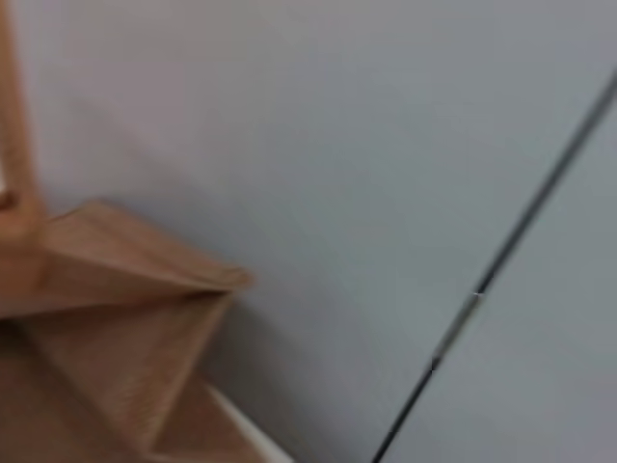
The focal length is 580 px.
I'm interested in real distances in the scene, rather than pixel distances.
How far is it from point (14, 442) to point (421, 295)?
22.2cm

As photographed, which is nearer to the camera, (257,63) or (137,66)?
(257,63)

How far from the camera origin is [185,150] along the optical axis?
36.0cm

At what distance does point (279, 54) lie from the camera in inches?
11.41

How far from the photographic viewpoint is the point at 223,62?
31.5cm

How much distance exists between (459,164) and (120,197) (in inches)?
10.40

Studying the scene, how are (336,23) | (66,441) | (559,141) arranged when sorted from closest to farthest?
1. (559,141)
2. (336,23)
3. (66,441)

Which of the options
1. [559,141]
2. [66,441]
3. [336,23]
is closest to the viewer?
[559,141]

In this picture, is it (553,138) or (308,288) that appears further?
(308,288)

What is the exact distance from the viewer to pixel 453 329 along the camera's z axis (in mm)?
279

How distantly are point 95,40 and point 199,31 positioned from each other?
0.10 metres

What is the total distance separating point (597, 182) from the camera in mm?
216

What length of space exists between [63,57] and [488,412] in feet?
1.14

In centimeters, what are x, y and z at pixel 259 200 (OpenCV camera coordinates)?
(-3.2, -1.9, 33.5)

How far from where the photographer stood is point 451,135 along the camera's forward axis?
0.25 metres

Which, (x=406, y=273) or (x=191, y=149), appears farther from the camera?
(x=191, y=149)

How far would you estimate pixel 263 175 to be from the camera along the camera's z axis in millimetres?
325

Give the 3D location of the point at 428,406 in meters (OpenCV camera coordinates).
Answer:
(0.059, 0.091, 0.306)

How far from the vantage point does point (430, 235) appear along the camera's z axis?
27.0 cm

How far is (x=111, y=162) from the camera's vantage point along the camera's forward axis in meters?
0.41

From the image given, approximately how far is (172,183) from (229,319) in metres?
0.10

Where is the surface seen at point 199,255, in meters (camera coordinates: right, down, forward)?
(-0.076, 0.015, 0.383)
